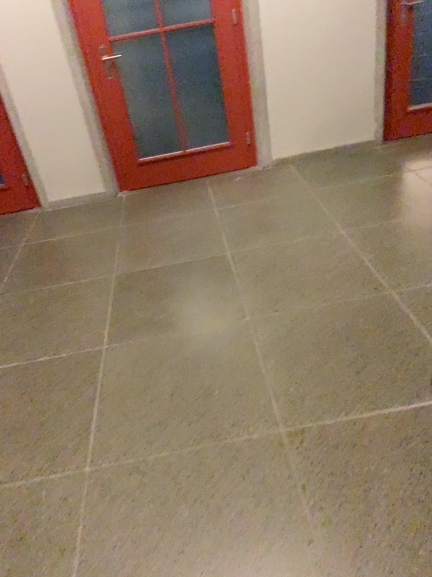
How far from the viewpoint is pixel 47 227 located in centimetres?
361

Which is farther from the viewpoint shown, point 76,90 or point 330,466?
point 76,90

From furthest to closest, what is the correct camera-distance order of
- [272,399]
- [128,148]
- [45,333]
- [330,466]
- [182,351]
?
1. [128,148]
2. [45,333]
3. [182,351]
4. [272,399]
5. [330,466]

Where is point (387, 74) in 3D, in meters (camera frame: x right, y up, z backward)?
(1.33, 1.61, -3.70)

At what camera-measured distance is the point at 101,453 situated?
5.62 feet

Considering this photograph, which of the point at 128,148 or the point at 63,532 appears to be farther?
the point at 128,148

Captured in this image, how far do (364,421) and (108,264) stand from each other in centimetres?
184

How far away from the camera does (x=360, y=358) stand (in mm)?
1930

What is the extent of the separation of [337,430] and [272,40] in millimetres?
2919

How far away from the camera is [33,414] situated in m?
1.93

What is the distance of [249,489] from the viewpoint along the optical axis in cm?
151

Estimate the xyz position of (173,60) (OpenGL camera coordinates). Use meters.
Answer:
(-0.31, 1.65, -3.57)

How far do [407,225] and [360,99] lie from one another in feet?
4.88

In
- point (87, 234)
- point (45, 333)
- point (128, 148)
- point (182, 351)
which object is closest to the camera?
point (182, 351)

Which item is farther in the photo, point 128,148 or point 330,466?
point 128,148

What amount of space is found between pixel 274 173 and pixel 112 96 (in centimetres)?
137

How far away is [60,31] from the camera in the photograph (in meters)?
3.28

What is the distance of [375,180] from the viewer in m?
3.40

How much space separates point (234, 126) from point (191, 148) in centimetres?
39

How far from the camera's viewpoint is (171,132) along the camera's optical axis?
12.4 feet

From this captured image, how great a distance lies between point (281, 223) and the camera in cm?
306

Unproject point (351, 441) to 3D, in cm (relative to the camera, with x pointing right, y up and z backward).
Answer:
(46, -53, -160)

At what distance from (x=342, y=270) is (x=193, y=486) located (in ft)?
4.57
